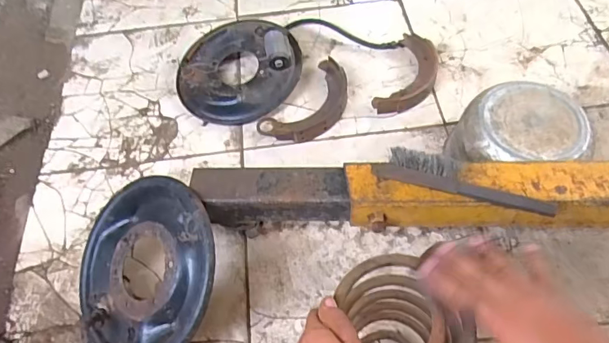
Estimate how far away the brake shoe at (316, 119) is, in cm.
92.8
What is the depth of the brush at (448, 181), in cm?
60.9
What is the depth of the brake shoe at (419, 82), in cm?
94.7
